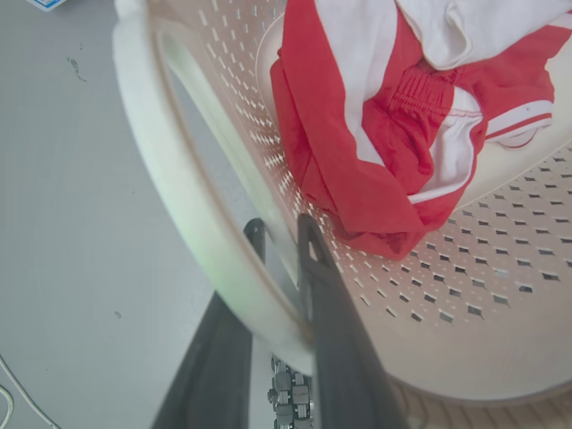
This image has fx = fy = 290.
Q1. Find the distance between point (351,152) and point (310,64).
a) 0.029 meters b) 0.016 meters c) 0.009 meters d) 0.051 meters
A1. d

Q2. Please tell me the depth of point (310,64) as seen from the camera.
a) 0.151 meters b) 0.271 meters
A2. a

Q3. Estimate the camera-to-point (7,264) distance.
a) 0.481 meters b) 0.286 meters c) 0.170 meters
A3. a

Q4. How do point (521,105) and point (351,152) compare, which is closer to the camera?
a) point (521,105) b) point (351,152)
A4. b

